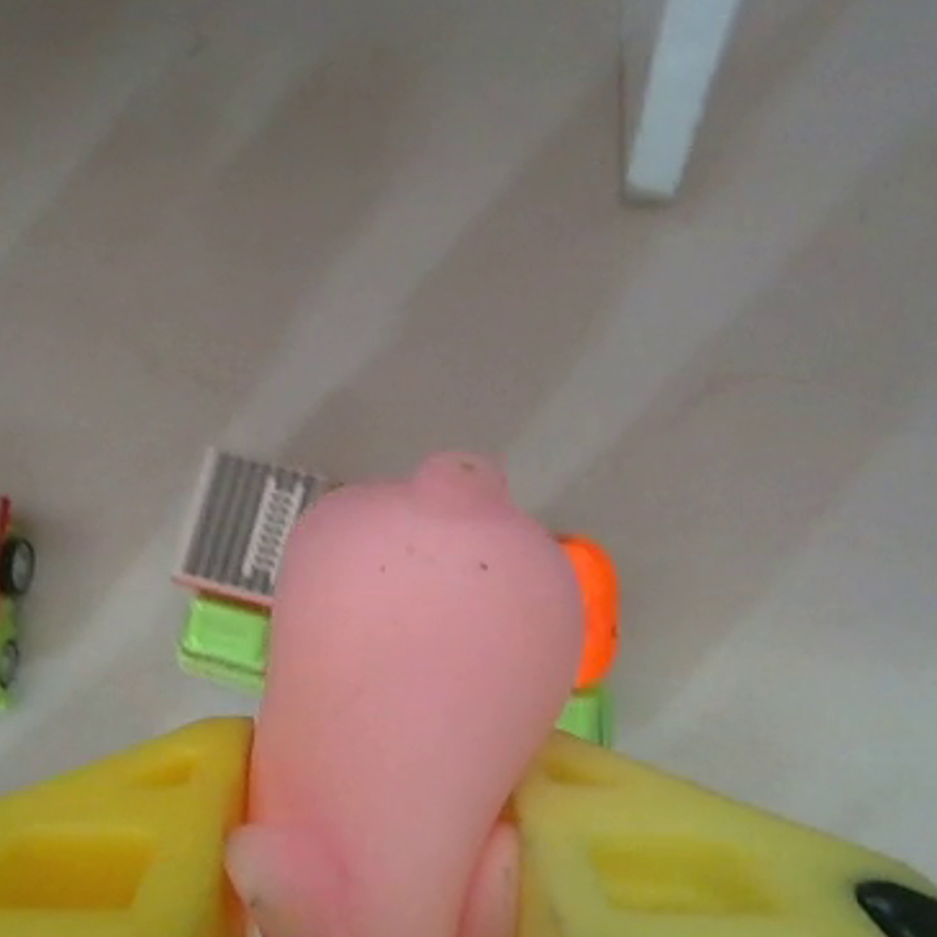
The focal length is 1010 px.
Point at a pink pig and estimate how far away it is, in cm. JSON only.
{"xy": [424, 653], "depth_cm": 7.7}
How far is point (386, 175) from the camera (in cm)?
25.9
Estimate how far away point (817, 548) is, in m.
0.223
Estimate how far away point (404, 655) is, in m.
0.077
